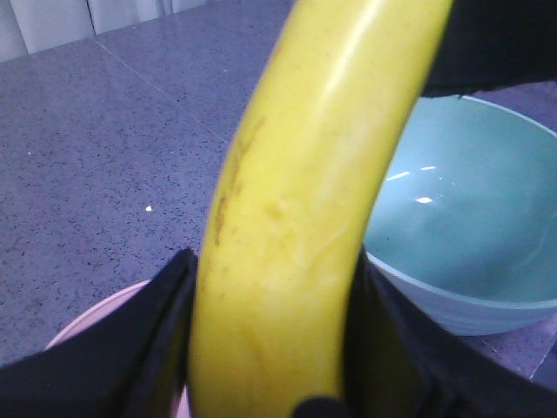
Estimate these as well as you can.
The spot at pixel 279,110 — depth in inches? Digits only. -> 4
What's the depth of the spot at pixel 500,225 in this frame in inches? Digits only. -> 13
Quick one: depth of the spot at pixel 74,73 in inches? Digits only. -> 21
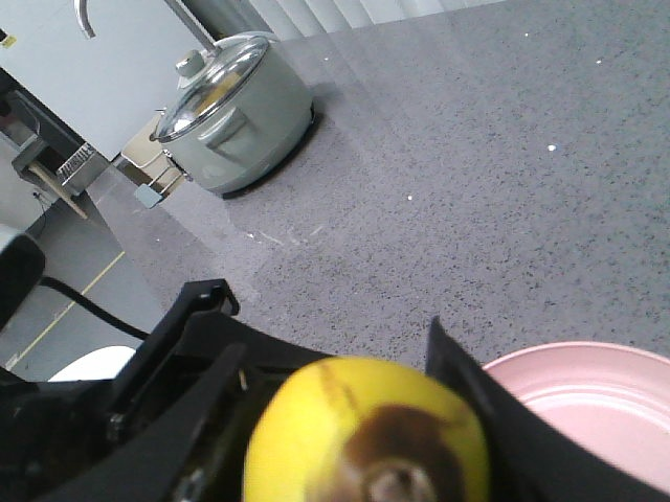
The spot at pixel 589,416 — depth in inches? Digits only. -> 12
What's the depth of the spot at pixel 443,200 in this frame in inches? Digits only. -> 20
Quick one: depth of the spot at pixel 545,233 in inches? Digits only. -> 16
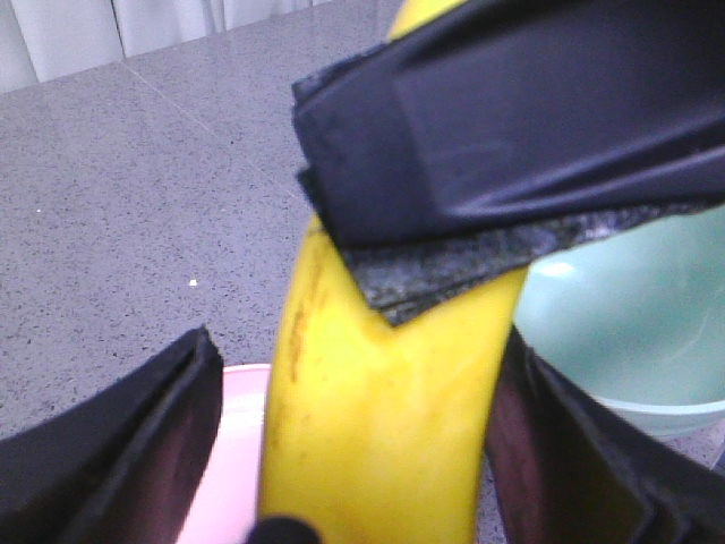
The spot at pixel 269,362 — depth in inches? Digits only. -> 13
What's the depth of the spot at pixel 420,397 in this frame in inches? Digits only. -> 3
Quick one: depth of the spot at pixel 177,467 in inches? Digits only. -> 4
